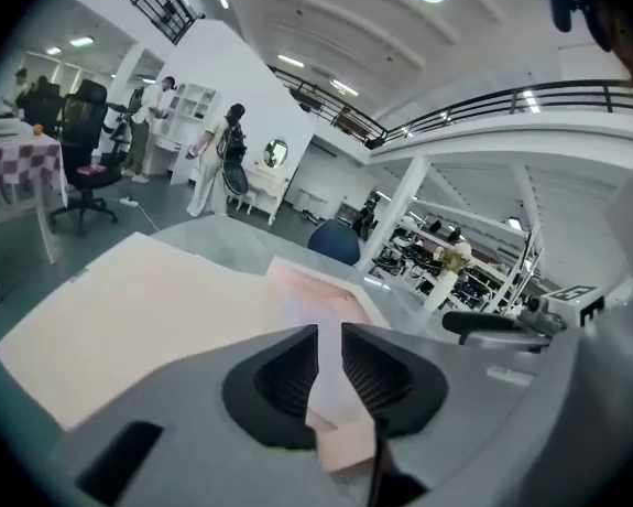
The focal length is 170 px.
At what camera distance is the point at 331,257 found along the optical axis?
130.0cm

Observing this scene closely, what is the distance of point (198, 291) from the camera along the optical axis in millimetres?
235

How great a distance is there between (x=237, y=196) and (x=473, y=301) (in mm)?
3831

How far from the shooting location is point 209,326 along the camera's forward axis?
7.66 inches

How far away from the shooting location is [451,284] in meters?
0.62

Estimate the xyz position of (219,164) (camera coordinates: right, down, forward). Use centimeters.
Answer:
(-116.8, -104.2, 168.6)

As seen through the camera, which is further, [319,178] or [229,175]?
[319,178]

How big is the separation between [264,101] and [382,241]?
3.42 metres

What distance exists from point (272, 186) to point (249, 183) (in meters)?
0.42

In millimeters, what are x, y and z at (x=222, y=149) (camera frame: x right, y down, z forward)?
(-1032, -1117, 1496)

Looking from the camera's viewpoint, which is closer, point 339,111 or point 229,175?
point 229,175

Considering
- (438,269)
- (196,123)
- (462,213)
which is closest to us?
(462,213)

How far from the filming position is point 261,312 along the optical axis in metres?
0.26

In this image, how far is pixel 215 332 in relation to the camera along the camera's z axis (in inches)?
7.56

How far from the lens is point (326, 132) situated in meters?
3.91

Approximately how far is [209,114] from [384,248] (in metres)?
4.19

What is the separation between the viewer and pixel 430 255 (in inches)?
75.68

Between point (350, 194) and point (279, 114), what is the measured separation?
3.61 metres

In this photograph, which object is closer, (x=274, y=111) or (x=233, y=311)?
(x=233, y=311)

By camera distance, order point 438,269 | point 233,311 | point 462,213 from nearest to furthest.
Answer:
point 233,311
point 462,213
point 438,269

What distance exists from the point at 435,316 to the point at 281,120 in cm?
362.5

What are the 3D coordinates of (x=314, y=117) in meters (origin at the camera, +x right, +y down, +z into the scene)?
(-0.099, -3.653, 3.684)

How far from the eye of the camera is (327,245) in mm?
1285
